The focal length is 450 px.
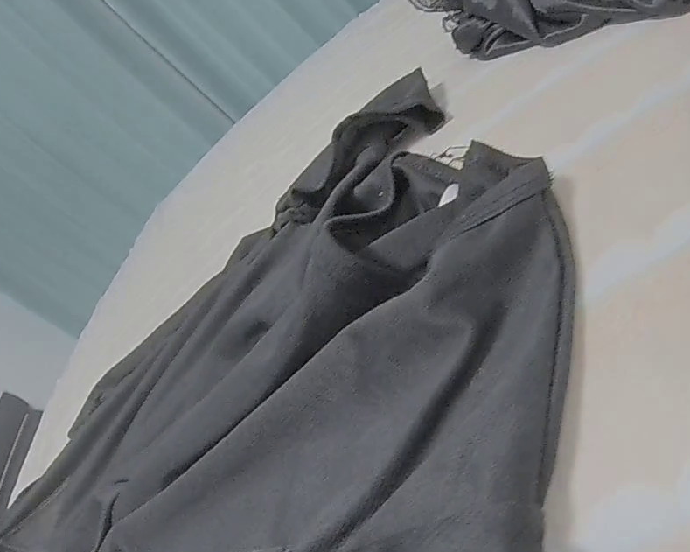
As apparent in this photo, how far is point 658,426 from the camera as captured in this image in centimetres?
9.1

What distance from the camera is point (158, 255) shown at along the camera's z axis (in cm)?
87.2

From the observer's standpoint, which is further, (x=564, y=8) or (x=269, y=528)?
(x=564, y=8)

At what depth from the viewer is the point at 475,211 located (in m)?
0.168

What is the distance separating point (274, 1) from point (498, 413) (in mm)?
1672

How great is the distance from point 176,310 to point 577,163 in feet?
1.459

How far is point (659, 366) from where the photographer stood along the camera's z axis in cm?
10.0

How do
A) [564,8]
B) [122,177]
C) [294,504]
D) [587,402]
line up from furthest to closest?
[122,177], [564,8], [294,504], [587,402]

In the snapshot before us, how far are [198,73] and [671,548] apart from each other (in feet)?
6.106

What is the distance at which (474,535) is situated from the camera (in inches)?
4.23

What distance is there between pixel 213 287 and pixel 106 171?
180.5cm

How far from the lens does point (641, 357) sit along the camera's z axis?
106 mm

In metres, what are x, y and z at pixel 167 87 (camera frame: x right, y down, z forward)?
(-0.682, -0.691, 1.671)

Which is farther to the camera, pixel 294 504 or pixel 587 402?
pixel 294 504

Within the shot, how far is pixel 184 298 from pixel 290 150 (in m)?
0.217

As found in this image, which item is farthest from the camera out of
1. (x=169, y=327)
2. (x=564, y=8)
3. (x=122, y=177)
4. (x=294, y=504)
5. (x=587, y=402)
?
(x=122, y=177)

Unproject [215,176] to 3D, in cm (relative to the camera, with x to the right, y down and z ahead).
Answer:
(-26.6, -20.0, 94.4)

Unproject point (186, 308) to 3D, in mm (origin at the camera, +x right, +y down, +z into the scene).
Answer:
(-155, 29, 452)

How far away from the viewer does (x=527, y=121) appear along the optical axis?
8.86 inches

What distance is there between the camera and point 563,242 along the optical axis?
146 millimetres

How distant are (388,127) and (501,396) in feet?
0.754

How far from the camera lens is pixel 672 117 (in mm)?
150
